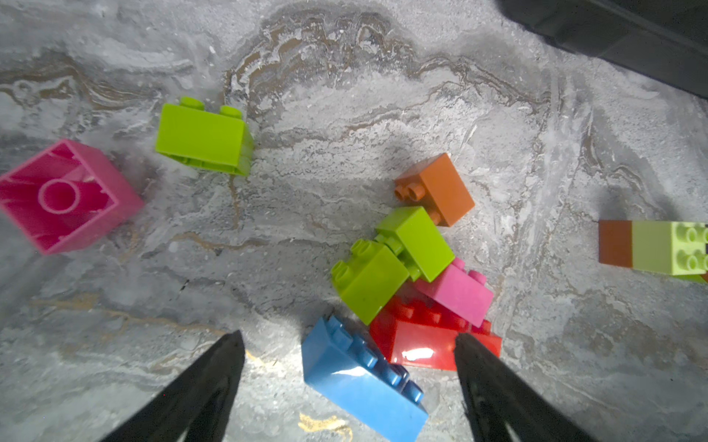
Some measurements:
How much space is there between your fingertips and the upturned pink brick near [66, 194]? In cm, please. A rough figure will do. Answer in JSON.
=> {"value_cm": 13}
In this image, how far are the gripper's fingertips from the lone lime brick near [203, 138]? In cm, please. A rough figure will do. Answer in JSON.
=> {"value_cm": 10}
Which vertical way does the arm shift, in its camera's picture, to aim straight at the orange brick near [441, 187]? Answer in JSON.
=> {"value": "up"}
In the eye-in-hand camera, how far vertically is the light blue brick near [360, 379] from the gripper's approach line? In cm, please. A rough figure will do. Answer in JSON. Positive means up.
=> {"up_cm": -3}
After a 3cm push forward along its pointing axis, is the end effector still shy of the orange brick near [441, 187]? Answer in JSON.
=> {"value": true}
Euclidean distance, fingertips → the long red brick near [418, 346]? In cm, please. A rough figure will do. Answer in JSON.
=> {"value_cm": 5}
